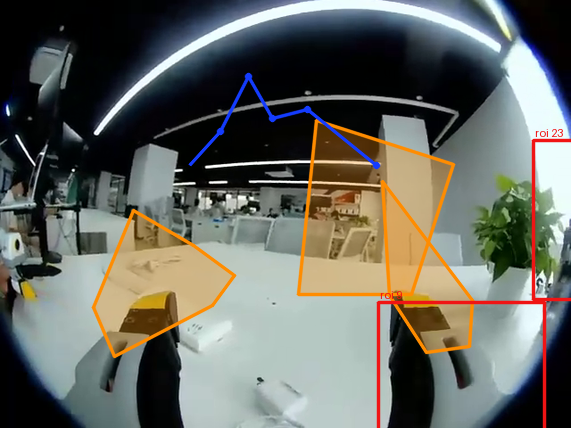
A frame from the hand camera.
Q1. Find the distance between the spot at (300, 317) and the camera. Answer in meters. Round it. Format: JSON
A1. {"estimate_m": 0.4}

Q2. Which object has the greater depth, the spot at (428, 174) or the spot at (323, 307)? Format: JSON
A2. {"estimate": "spot at (428, 174)"}

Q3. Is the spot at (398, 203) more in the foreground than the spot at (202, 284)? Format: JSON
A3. {"estimate": false}

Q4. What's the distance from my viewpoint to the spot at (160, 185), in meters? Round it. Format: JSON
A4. {"estimate_m": 4.1}

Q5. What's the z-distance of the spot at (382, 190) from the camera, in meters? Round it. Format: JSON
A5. {"estimate_m": 2.7}

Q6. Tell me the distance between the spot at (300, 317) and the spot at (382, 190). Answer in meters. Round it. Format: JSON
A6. {"estimate_m": 2.9}

